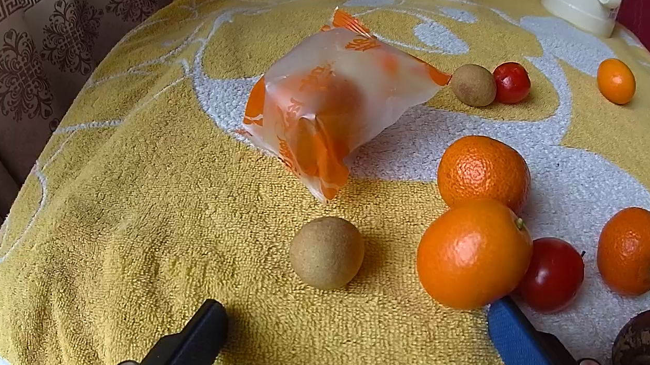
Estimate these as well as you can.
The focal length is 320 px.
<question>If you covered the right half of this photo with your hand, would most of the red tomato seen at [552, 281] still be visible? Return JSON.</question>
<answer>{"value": "no"}</answer>
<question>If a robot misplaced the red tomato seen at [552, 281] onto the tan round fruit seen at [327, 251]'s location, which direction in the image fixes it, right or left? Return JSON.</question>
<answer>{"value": "right"}</answer>
